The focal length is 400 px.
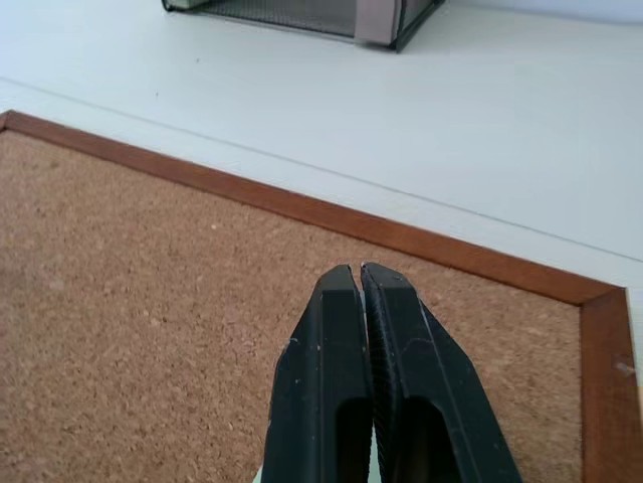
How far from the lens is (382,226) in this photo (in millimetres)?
196

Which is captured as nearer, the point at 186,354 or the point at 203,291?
the point at 186,354

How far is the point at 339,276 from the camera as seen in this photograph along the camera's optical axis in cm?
8.8

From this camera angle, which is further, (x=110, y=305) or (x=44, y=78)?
(x=44, y=78)

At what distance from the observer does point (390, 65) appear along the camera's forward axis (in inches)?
14.17

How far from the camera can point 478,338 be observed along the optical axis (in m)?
0.156

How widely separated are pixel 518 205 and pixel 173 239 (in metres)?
0.191

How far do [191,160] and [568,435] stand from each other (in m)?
0.240

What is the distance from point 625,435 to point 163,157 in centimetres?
25.1

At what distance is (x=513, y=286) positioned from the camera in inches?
6.78

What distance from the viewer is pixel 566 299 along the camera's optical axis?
0.544 ft

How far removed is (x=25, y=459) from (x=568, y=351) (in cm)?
19.4

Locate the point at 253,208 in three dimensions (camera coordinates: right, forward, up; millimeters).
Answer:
(-33, 209, 18)

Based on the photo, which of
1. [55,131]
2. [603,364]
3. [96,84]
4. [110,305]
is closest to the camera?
[603,364]

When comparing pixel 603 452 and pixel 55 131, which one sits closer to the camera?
pixel 603 452

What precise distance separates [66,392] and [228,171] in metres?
0.151

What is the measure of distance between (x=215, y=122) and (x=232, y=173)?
0.220 feet

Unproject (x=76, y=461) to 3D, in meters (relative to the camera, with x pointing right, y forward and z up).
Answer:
(-0.077, 0.125, -0.070)

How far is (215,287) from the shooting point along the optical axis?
173 millimetres

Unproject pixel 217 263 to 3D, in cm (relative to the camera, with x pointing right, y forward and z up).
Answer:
(-4.6, 18.3, -1.0)

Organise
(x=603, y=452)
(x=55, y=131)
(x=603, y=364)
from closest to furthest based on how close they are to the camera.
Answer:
(x=603, y=452), (x=603, y=364), (x=55, y=131)

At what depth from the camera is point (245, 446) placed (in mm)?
128

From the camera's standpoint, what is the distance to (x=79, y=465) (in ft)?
0.408
